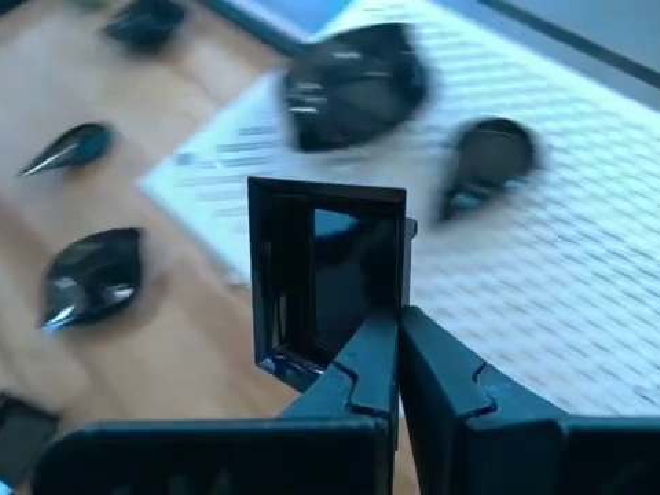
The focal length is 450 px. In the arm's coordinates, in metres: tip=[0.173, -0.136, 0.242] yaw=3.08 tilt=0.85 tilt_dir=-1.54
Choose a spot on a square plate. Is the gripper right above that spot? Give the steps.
Square plate: at (326, 281)
Where the gripper would land: (404, 396)
Gap right in the image ~ -0.021 m
Gap up in the image ~ 0.016 m
Image right, in the arm's axes = (cos(yaw), sin(yaw)) = (cos(3.08), sin(3.08)) = (-0.998, 0.062)
Image up, in the arm's axes = (-sin(yaw), cos(yaw)) = (-0.062, -0.998)
Move = gap right * image right + gap up * image up = -0.021 * (-0.998, 0.062) + 0.016 * (-0.062, -0.998) = (0.020, -0.017) m
Target = tip + move = (0.173, -0.136) + (0.020, -0.017) = (0.193, -0.153) m
Distance to move = sqrt(0.020**2 + (-0.017)**2) = 0.026 m
Lined up (within 0.02 m)? 0.026 >= 0.02, so no
